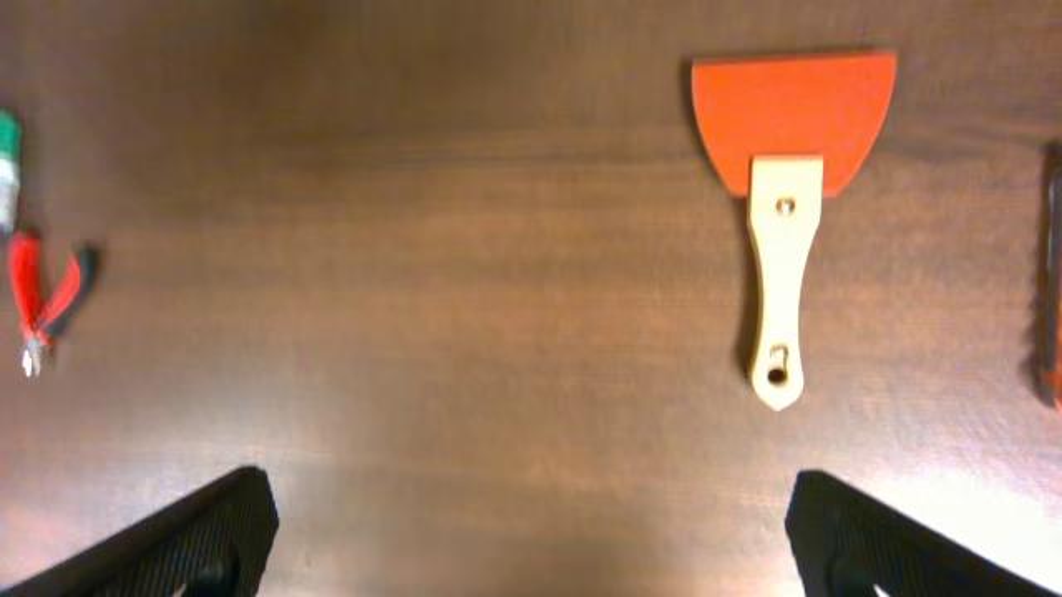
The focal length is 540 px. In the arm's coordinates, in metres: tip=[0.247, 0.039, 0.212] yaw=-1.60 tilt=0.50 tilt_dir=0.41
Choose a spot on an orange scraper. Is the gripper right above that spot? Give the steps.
Orange scraper: at (790, 110)
Where the gripper would land: (614, 364)
Offset right in the image ≈ 0.091 m
Offset up in the image ≈ 0.137 m
Image right, in the arm's axes = (cos(yaw), sin(yaw)) = (cos(-1.60), sin(-1.60)) = (-0.029, -1.000)
Image up, in the arm's axes = (-sin(yaw), cos(yaw)) = (1.000, -0.029)
Move = offset right × image right + offset up × image up = 0.091 × (-0.029, -1.000) + 0.137 × (1.000, -0.029) = (0.134, -0.095) m
Target = tip + move = (0.247, 0.039) + (0.134, -0.095) = (0.381, -0.056) m
Distance to move = √(0.134² + (-0.095)²) = 0.164 m
Lined up (within 0.02 m)? 0.164 ≥ 0.02, so no
